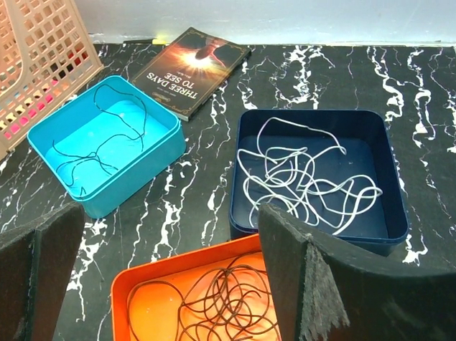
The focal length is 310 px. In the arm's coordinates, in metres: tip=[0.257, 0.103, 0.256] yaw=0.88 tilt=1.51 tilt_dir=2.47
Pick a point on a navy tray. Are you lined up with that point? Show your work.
Navy tray: at (378, 230)
Going straight down, the gripper lands at: (216, 315)
Offset right in the picture ≈ 0.198 m
Offset up in the picture ≈ 0.086 m
Picture right, in the arm's axes = (cos(yaw), sin(yaw)) = (cos(0.88), sin(0.88)) = (0.637, 0.771)
Picture up, in the arm's axes = (-sin(yaw), cos(yaw)) = (-0.771, 0.637)
Move = offset right · picture right + offset up · picture up = 0.198 · (0.637, 0.771) + 0.086 · (-0.771, 0.637) = (0.060, 0.207) m
Target = tip + move = (0.257, 0.103) + (0.060, 0.207) = (0.317, 0.310) m
Distance to move = √(0.060² + 0.207²) = 0.216 m
Lined up (within 0.02 m)? 0.216 ≥ 0.02, so no
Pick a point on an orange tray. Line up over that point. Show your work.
Orange tray: at (154, 304)
Going straight down, the gripper lands at: (216, 315)
Offset right in the picture ≈ -0.072 m
Offset up in the picture ≈ 0.015 m
Picture right, in the arm's axes = (cos(yaw), sin(yaw)) = (cos(0.88), sin(0.88)) = (0.637, 0.771)
Picture up, in the arm's axes = (-sin(yaw), cos(yaw)) = (-0.771, 0.637)
Move = offset right · picture right + offset up · picture up = -0.072 · (0.637, 0.771) + 0.015 · (-0.771, 0.637) = (-0.057, -0.046) m
Target = tip + move = (0.257, 0.103) + (-0.057, -0.046) = (0.200, 0.057) m
Distance to move = √((-0.057)² + (-0.046)²) = 0.073 m
Lined up already (within 0.02 m)? 0.073 ≥ 0.02, so no
